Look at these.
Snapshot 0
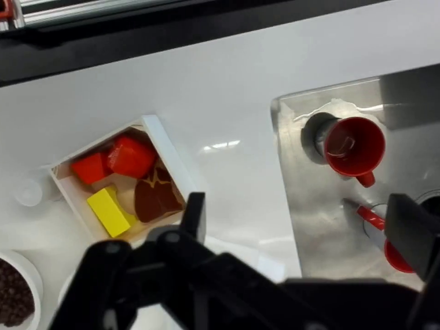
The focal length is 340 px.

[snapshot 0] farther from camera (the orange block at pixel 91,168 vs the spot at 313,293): orange block at pixel 91,168
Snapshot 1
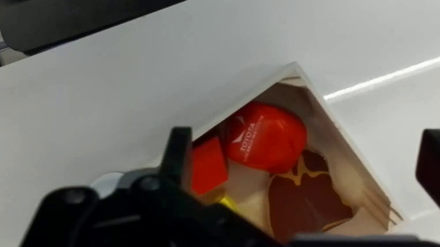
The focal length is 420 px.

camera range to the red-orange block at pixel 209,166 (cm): 30
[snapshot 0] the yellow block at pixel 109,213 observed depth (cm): 43
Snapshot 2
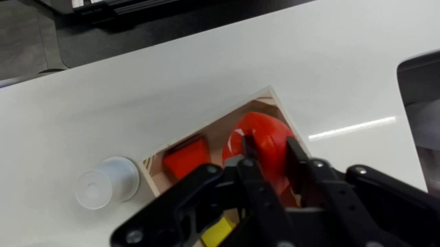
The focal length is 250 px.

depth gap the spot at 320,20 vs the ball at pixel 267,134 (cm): 11
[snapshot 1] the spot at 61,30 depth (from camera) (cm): 38
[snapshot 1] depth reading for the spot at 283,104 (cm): 32
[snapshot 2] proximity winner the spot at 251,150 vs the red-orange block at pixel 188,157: spot at 251,150
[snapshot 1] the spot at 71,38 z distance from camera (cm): 38
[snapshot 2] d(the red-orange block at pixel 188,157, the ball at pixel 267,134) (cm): 10
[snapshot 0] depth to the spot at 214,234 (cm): 46
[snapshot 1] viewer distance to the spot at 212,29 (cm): 34
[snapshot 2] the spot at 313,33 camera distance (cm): 27
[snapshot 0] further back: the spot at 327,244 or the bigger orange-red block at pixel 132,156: spot at 327,244
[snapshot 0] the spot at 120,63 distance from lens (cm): 44
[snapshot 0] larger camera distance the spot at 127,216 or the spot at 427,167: spot at 427,167
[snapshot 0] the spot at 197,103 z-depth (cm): 44
